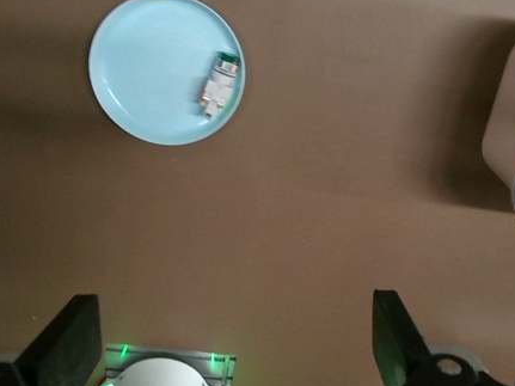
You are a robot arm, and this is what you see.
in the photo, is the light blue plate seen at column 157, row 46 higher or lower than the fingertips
higher
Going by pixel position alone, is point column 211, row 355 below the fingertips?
yes
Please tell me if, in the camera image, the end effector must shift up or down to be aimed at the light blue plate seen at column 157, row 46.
up
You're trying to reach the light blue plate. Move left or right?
left
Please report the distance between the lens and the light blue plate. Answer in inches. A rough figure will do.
22 inches
